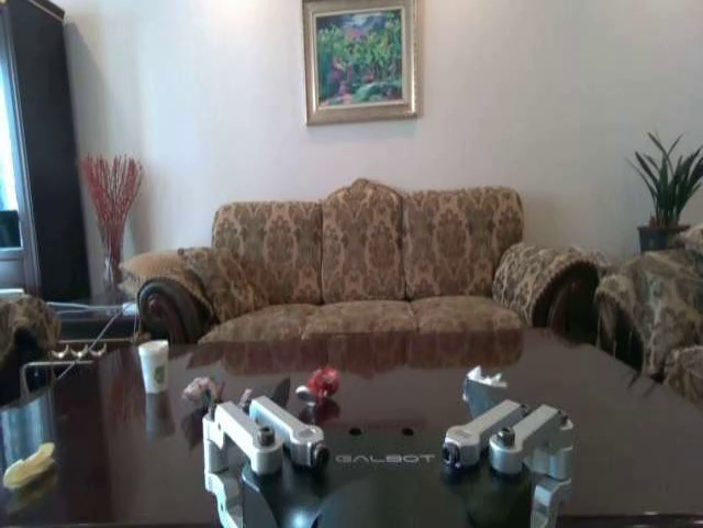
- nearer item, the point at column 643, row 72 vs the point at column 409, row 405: The point at column 409, row 405.
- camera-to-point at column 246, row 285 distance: 218cm.
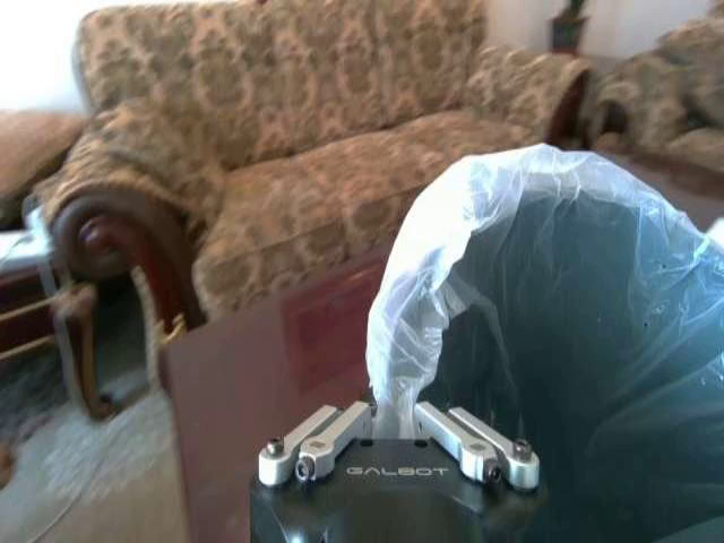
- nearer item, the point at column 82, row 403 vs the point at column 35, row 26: The point at column 82, row 403.
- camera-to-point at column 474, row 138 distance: 178cm.
